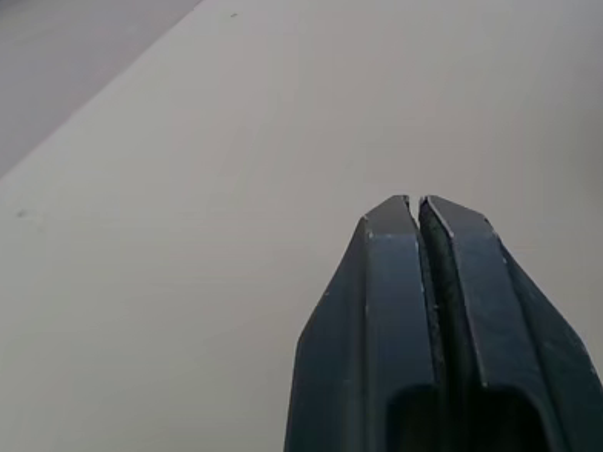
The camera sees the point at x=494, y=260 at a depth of 0.073 m.
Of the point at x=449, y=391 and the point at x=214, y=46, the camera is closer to the point at x=449, y=391.
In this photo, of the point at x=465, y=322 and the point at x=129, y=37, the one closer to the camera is the point at x=465, y=322.
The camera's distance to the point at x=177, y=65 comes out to 0.244 m.
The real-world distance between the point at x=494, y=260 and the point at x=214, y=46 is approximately 0.196 m.
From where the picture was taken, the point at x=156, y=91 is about 0.236 m away.
